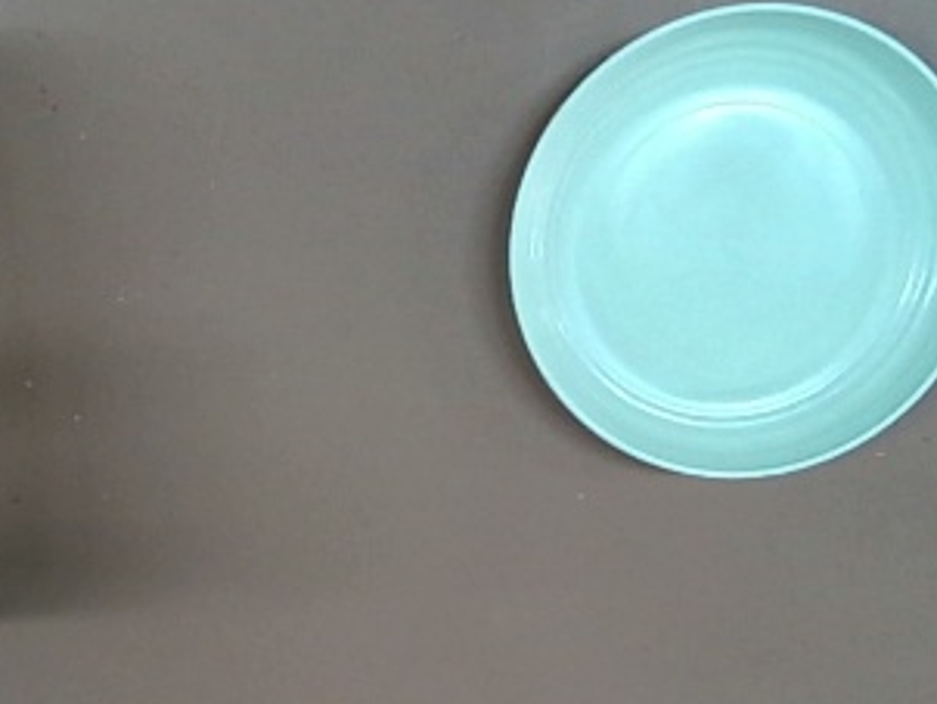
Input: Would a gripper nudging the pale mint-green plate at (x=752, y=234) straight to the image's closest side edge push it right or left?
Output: Right
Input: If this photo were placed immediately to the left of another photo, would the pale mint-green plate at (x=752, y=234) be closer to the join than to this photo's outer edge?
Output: Yes
